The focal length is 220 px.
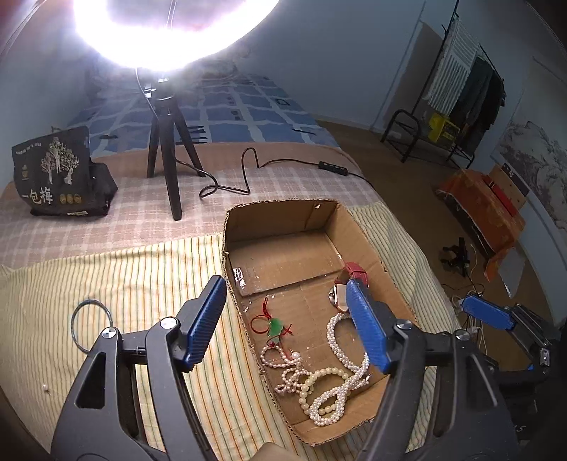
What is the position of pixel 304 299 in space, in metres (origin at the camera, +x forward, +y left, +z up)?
(0.257, -0.025, -0.092)

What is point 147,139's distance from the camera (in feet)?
1.47

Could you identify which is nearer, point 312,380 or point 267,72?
point 312,380

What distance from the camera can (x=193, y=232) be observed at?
0.29 m

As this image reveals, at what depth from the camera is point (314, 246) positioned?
31.3 centimetres

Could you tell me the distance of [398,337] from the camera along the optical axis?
6.9cm

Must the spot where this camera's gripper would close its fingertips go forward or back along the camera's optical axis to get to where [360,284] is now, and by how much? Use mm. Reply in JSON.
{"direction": "back", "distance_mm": 23}

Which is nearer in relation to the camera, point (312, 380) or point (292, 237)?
point (312, 380)

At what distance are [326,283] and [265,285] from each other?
0.08m

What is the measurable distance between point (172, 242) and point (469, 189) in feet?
5.50

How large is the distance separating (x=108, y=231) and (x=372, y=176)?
133.1 cm

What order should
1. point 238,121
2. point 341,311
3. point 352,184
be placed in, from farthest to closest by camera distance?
point 238,121 > point 352,184 > point 341,311

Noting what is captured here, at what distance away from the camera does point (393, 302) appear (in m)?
0.23

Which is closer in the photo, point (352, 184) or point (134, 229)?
point (134, 229)

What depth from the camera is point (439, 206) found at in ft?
4.15

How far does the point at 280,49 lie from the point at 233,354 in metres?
1.65

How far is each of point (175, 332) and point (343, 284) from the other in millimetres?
234

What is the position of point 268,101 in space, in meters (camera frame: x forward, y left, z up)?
(0.822, 0.065, 0.518)

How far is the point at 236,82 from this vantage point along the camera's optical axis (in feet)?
3.15

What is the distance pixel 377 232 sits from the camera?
37.0 cm

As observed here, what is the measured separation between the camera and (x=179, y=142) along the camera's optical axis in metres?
0.47

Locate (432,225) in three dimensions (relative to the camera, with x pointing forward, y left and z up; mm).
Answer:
(1073, -871, -9)

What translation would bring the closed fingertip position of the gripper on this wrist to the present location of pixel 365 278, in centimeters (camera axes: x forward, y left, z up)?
(9.9, -9.2, -2.6)

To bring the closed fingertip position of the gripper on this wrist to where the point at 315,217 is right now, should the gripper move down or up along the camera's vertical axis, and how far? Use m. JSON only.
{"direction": "up", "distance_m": 0.044}

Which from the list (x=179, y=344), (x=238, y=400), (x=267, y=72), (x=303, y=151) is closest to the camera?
(x=179, y=344)

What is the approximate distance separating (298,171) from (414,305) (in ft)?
1.11

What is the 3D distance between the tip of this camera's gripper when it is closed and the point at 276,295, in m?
0.13
